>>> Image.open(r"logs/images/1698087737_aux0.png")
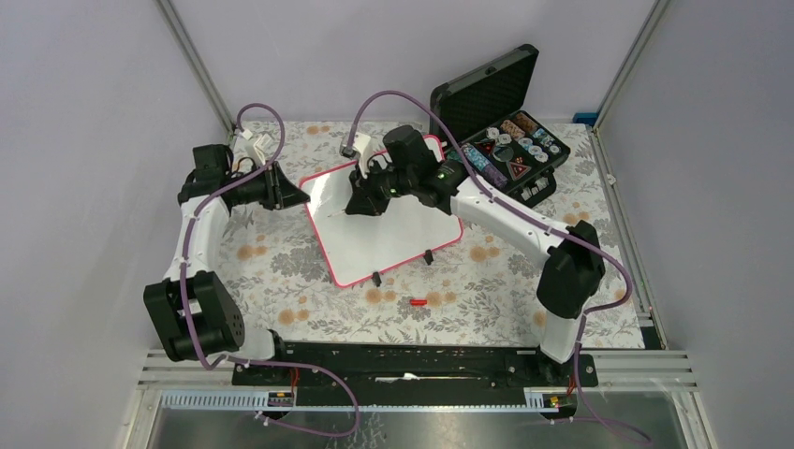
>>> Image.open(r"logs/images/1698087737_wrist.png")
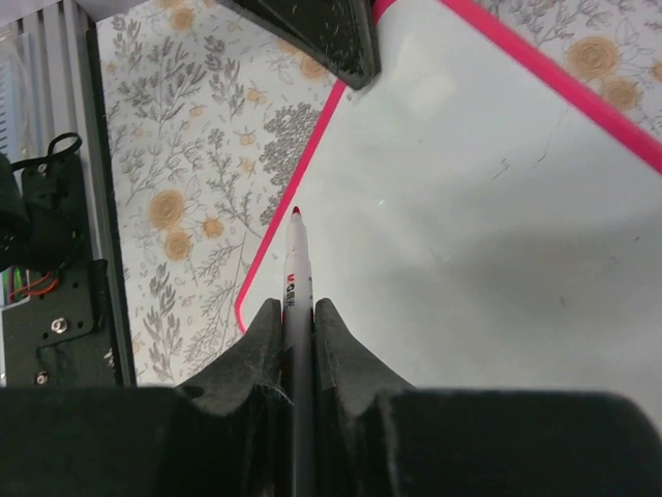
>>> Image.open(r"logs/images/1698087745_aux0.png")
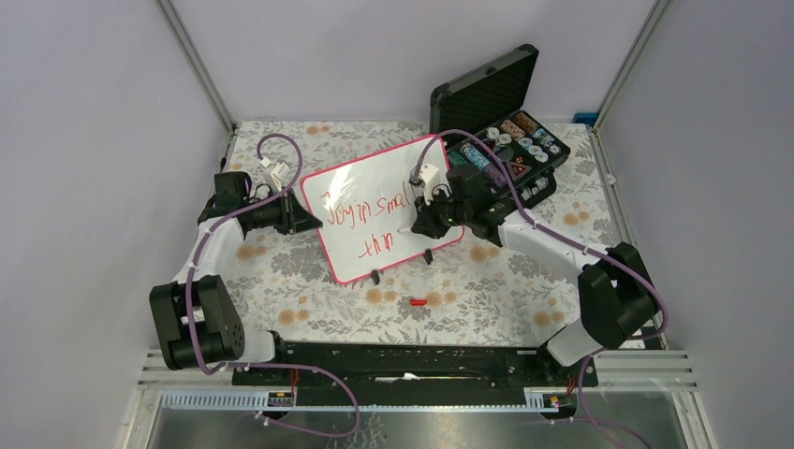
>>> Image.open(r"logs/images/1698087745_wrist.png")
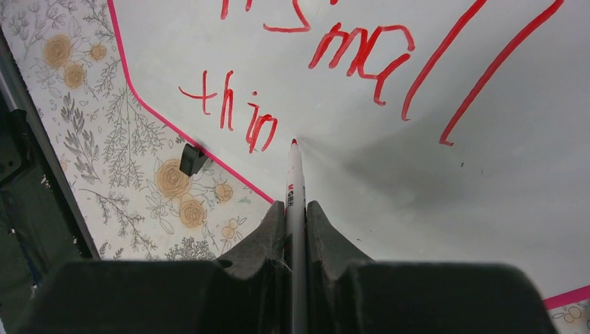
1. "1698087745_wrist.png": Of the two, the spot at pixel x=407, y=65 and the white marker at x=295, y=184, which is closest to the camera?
It looks like the spot at pixel x=407, y=65 is nearer.
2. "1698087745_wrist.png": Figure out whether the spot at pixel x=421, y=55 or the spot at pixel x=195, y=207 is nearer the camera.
Looks like the spot at pixel x=421, y=55.
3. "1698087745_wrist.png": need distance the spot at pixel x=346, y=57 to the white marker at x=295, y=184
Roughly 66 mm.
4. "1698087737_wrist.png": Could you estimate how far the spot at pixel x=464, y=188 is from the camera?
I'd estimate 190 mm.
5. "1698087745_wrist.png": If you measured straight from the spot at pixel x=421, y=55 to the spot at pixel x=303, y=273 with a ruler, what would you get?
The distance is about 99 mm.
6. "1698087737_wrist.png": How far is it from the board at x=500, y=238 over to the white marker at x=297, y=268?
They're about 88 mm apart.
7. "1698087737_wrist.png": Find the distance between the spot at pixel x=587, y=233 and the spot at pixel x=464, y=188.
Approximately 48 mm.
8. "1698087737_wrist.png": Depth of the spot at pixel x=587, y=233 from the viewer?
Depth: 164 mm.
